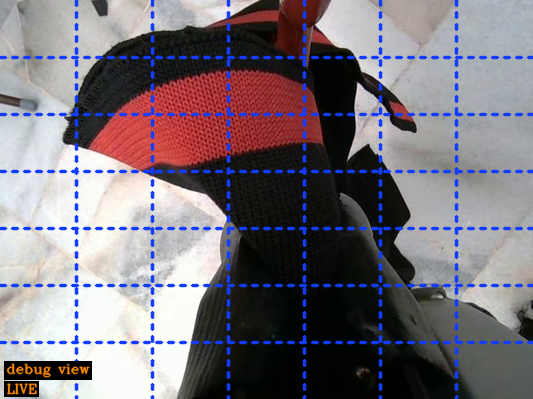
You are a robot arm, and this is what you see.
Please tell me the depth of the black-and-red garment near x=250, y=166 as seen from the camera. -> 56 mm
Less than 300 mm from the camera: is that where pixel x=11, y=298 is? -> no
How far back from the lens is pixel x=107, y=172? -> 753 mm
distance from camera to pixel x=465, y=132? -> 612 mm
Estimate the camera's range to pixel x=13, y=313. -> 786 mm
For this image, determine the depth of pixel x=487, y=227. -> 597 mm
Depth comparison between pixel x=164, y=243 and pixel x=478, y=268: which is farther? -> pixel x=164, y=243
